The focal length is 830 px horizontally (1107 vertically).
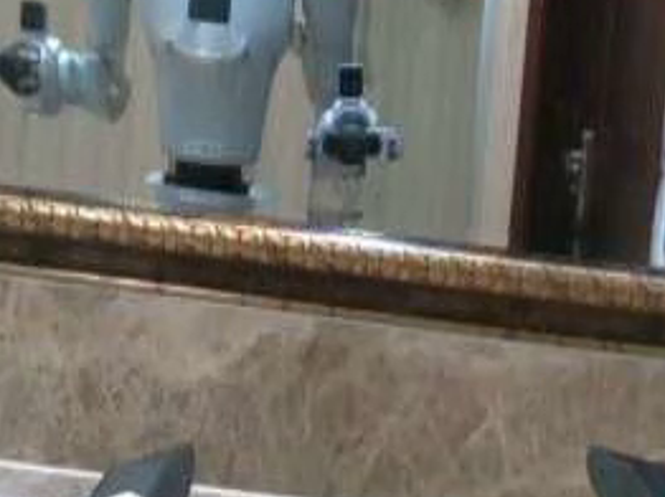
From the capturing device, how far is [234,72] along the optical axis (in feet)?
4.916

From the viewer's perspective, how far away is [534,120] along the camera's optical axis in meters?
1.754

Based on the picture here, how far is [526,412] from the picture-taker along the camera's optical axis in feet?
2.687

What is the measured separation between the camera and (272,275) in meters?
0.808

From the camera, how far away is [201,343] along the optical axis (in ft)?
2.708

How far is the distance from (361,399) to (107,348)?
0.256 m

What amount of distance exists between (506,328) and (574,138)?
1029 mm

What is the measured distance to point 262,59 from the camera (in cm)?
149.9

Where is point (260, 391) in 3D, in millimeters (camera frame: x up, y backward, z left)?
(-107, -828, 72)

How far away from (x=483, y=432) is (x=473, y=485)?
0.042 meters

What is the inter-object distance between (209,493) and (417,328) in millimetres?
241

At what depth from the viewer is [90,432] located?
0.841 metres

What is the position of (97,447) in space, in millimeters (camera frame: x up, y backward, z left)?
(-150, -842, 237)

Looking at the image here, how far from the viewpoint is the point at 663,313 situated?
793 mm

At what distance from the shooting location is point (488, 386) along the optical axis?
817mm

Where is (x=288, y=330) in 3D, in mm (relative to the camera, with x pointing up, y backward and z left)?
(-61, -817, 44)

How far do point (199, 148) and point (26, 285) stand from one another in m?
0.737
